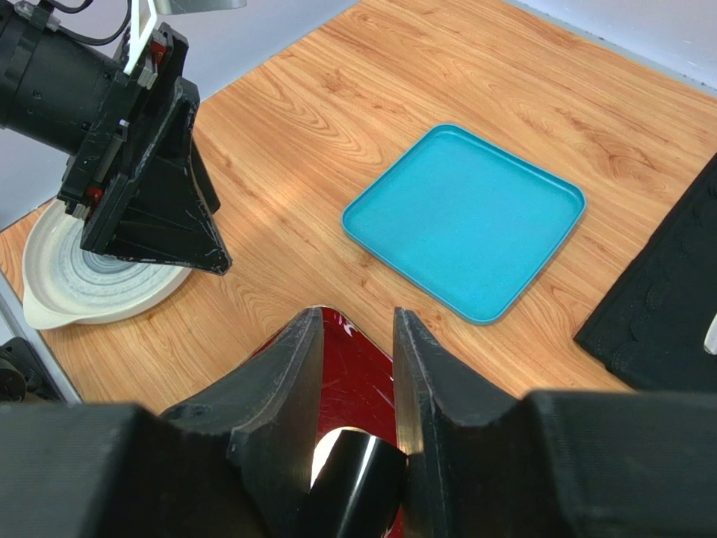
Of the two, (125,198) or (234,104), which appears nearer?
(125,198)

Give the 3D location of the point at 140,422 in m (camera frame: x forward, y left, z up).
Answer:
(0.037, 0.017, -0.012)

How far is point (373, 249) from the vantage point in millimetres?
468

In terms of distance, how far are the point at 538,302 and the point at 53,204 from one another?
19.96 inches

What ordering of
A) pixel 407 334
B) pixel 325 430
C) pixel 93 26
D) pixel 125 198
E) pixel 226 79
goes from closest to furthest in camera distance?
pixel 407 334, pixel 125 198, pixel 325 430, pixel 93 26, pixel 226 79

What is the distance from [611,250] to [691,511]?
48.3 centimetres

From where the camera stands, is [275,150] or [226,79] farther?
[226,79]

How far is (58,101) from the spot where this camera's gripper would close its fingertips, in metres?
0.19

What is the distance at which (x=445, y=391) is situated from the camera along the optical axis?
82 millimetres

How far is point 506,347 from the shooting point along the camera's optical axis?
418 mm

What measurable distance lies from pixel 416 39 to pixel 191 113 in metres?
0.50

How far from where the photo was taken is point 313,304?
45.4cm

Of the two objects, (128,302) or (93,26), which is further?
(93,26)

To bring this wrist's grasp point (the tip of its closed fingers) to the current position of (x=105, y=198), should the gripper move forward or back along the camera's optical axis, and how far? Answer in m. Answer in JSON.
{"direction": "forward", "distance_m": 0.087}

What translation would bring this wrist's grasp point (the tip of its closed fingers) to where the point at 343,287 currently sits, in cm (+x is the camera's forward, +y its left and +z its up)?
(31.1, 1.2, -0.1)

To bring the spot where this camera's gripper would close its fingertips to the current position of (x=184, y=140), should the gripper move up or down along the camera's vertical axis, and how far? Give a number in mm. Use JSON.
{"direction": "up", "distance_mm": 80}

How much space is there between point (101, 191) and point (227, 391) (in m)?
0.21

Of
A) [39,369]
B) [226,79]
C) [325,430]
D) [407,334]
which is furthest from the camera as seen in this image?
[226,79]

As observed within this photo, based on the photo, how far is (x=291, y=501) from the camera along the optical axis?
8.9 centimetres

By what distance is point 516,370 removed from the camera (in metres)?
0.41

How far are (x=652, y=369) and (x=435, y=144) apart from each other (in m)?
0.31

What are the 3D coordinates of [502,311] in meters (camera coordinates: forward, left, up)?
(0.427, -0.128, -0.038)

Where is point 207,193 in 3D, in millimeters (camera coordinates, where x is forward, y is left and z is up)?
(361, 113, 56)

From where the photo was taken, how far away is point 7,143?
1.772 feet

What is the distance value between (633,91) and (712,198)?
0.17 metres

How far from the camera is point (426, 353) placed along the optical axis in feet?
0.34

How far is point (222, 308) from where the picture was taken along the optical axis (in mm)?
460
